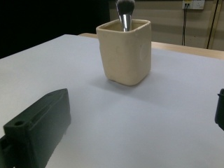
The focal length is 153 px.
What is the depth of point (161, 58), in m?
0.390
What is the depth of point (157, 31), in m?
1.535
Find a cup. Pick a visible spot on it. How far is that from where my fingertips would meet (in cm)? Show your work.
Where the fingertips would meet: at (140, 92), depth ≈ 11.2 cm
Cup: at (126, 50), depth ≈ 25.1 cm
Ahead = object depth − fingertip depth = 25.1 − 11.2 = 13.9 cm
Right of the fingertips ≈ -1.2 cm
Down from the fingertips ≈ -6.1 cm
Total distance = √(ahead² + right² + down²) = √(13.9² + (-1.2)² + (-6.1)²) = 15.2 cm
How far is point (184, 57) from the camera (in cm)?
38.1
